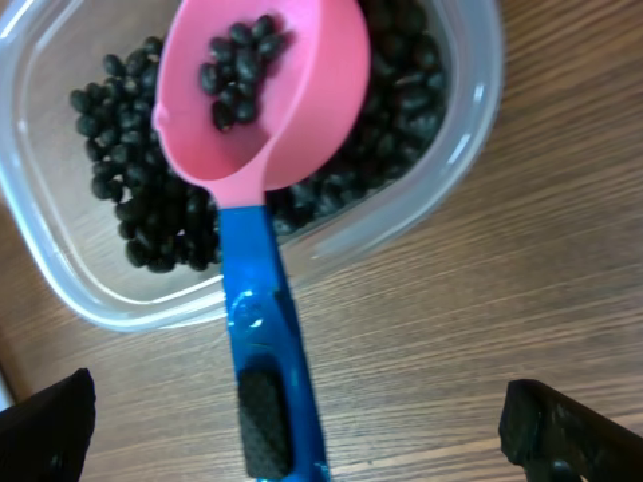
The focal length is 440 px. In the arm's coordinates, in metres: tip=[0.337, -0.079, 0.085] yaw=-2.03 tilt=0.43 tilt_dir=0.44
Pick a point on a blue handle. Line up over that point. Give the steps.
Blue handle: pixel (260, 305)
Going straight down, the gripper lands at: (313, 385)
Offset right in the image ≈ -0.016 m
Offset up in the image ≈ 0.016 m
Image right, in the arm's axes = (cos(yaw), sin(yaw)) = (cos(-2.03), sin(-2.03)) = (-0.443, -0.896)
Image up, in the arm's axes = (-sin(yaw), cos(yaw)) = (0.896, -0.443)
Move = offset right × image right + offset up × image up = -0.016 × (-0.443, -0.896) + 0.016 × (0.896, -0.443) = (0.021, 0.007) m
Target = tip + move = (0.337, -0.079) + (0.021, 0.007) = (0.358, -0.072) m
Length of the move = √(0.021² + 0.007²) = 0.022 m
Already lined up (within 0.02 m)? 0.022 ≥ 0.02, so no
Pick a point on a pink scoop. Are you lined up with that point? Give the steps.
Pink scoop: pixel (316, 71)
Going straight down, the gripper lands at: (313, 385)
Offset right in the image ≈ -0.007 m
Offset up in the image ≈ 0.073 m
Image right, in the arm's axes = (cos(yaw), sin(yaw)) = (cos(-2.03), sin(-2.03)) = (-0.443, -0.896)
Image up, in the arm's axes = (-sin(yaw), cos(yaw)) = (0.896, -0.443)
Move = offset right × image right + offset up × image up = -0.007 × (-0.443, -0.896) + 0.073 × (0.896, -0.443) = (0.069, -0.026) m
Target = tip + move = (0.337, -0.079) + (0.069, -0.026) = (0.406, -0.105) m
Length of the move = √(0.069² + (-0.026)²) = 0.074 m
Lined up (within 0.02 m)? 0.074 ≥ 0.02, so no
